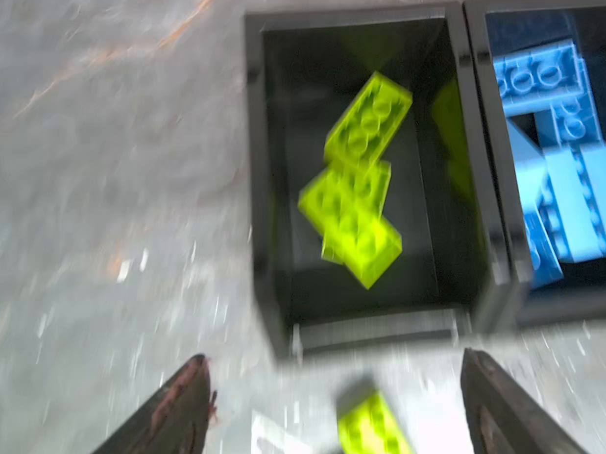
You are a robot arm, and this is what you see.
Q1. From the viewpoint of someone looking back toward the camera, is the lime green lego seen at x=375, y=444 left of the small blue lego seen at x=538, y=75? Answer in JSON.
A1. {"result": "no"}

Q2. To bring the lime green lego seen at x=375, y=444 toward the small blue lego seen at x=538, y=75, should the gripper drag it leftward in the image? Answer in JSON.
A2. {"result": "no"}

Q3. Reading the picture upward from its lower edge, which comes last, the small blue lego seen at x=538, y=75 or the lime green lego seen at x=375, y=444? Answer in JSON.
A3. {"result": "the small blue lego"}

